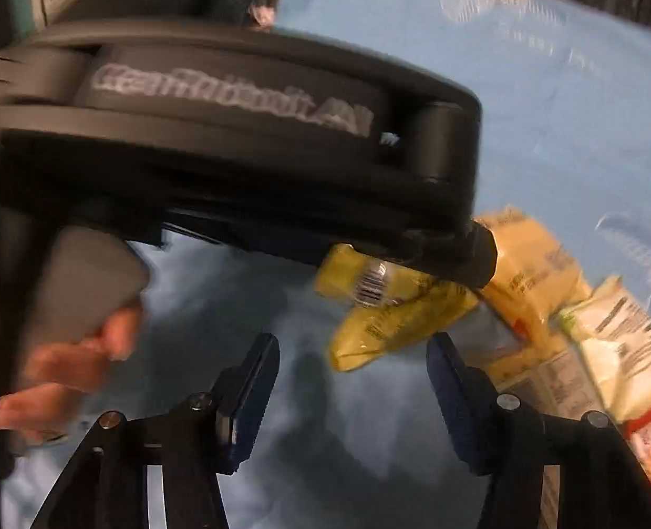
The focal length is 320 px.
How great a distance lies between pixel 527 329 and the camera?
5.15 inches

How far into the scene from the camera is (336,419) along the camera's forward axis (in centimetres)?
12.7

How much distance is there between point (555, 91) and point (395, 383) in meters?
0.407

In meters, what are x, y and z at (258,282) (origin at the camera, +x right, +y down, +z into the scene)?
(-0.037, 0.010, 0.175)

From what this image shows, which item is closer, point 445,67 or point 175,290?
point 175,290

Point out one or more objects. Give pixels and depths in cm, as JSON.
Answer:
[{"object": "yellow packet", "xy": [391, 322], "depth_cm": 13.3}]

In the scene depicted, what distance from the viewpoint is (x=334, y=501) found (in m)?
0.103

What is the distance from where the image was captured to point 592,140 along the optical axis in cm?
27.4

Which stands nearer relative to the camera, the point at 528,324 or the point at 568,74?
the point at 528,324

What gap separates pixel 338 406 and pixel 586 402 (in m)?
0.116

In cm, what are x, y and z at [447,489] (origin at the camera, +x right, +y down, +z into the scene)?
(4.8, 9.3, 10.2)

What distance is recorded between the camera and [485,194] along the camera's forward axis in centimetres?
22.1

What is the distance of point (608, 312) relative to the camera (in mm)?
124

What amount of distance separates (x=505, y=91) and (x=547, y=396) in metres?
0.377

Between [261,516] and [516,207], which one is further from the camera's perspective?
[516,207]

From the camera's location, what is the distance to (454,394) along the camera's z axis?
8.6 centimetres

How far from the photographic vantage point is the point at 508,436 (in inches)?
2.35

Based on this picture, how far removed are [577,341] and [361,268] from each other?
0.418 ft
